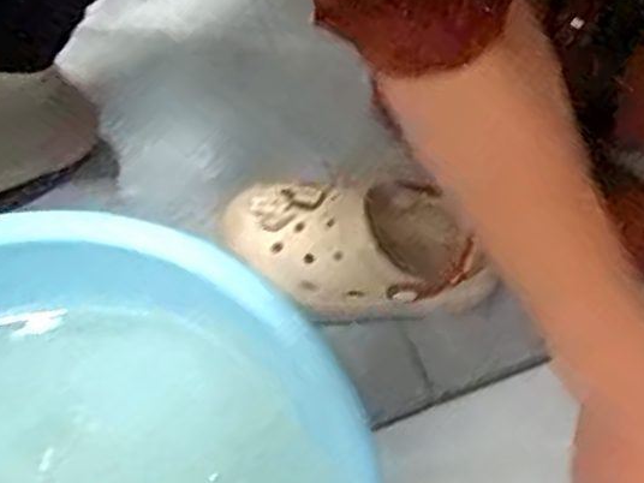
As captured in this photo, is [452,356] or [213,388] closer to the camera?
[213,388]

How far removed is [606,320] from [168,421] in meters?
0.24

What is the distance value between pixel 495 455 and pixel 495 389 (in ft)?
0.13

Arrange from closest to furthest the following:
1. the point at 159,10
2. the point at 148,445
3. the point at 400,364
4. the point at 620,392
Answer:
the point at 620,392 → the point at 148,445 → the point at 400,364 → the point at 159,10

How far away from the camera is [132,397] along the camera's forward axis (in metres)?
0.51

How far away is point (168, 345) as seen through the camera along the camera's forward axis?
508mm

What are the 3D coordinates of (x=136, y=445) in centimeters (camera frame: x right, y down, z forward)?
(-10.0, 11.0, 50.0)

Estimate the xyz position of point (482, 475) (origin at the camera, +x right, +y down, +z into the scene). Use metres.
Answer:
(0.098, 0.142, 0.547)

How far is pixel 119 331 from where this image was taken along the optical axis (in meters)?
0.52

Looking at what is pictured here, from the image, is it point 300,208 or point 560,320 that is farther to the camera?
point 300,208

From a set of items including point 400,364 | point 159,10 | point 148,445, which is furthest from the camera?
point 159,10

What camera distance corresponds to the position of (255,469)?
0.49m

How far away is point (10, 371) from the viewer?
0.52 m

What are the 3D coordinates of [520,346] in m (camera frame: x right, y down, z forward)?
(0.124, 0.066, 0.561)

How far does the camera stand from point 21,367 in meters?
0.52

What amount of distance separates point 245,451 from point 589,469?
191mm

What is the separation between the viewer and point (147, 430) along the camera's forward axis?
1.644 ft

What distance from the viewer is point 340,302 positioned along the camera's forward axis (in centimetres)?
54.6

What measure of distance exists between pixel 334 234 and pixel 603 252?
18.2 centimetres

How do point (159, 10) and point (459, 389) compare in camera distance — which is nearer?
point (459, 389)

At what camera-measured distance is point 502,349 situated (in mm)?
559

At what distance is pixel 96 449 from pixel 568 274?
0.27 meters

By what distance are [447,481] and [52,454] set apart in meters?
0.23
